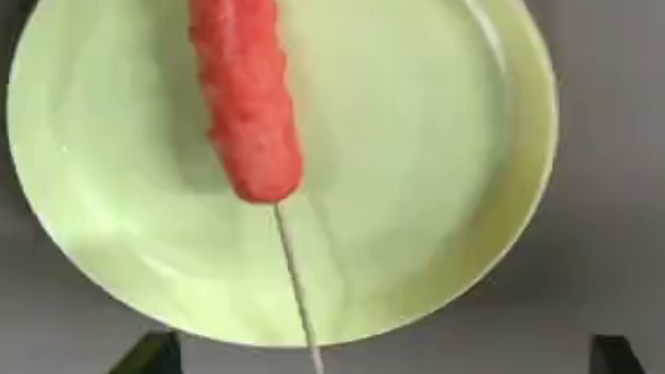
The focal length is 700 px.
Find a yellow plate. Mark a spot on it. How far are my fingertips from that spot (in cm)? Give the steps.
Where the fingertips would meet: at (390, 348), depth: about 15.6 cm
Yellow plate: at (404, 113), depth: about 26.0 cm
Ahead = object depth - fingertip depth = 26.0 - 15.6 = 10.4 cm
Right of the fingertips: about 0.0 cm
Down from the fingertips: about -5.4 cm
Straight-line distance = sqrt(ahead^2 + right^2 + down^2) = sqrt(10.4^2 + 0.0^2 + (-5.4)^2) = 11.7 cm
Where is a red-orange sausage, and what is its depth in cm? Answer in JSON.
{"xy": [244, 52], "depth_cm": 21.1}
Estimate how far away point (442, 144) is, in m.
0.268
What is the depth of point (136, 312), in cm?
29.4
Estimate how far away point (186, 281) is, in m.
0.281
